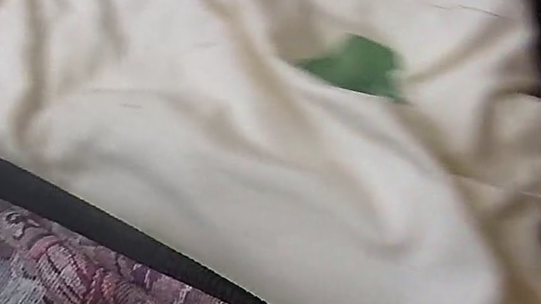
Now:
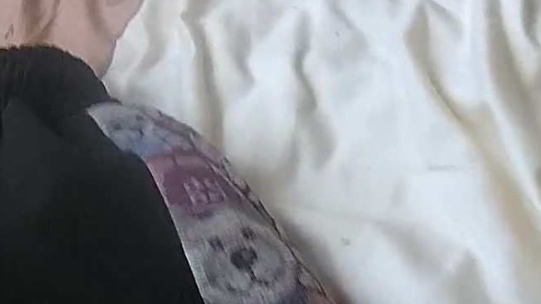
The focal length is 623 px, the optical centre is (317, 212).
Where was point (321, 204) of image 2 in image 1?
[117, 87]
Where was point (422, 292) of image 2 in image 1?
[186, 134]
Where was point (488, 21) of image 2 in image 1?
out of view
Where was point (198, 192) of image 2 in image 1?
moved
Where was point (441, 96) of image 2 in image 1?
out of view
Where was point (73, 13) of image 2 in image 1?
out of view
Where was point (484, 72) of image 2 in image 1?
out of view
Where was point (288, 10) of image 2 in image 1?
out of view
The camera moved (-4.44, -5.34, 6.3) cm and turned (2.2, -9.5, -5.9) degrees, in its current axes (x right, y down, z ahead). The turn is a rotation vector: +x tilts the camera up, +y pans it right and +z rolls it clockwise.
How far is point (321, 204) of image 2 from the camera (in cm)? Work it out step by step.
Match in image 1: (117, 87)
Lens distortion: too large to triangulate
Estimated depth ≈ 24.1 cm
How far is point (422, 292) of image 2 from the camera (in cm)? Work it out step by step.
Match in image 1: (186, 134)
Lens distortion: small
Corrected for the turn = (186, 134) rotated by (-2.2, 9.5, 5.9) degrees = (299, 152)
Disparity in y = 152 - 292 = -140 px
Pixels from centre = 152 - 212 = -60 px
Depth = (focal length · move down - pixels from centre · move ahead) / disparity = (623 · (-5.34) - (-60) · 6.3) / (-140) = (-3326.82 - (-378)) / (-140) = -2948.82 / (-140) = 21.1 cm
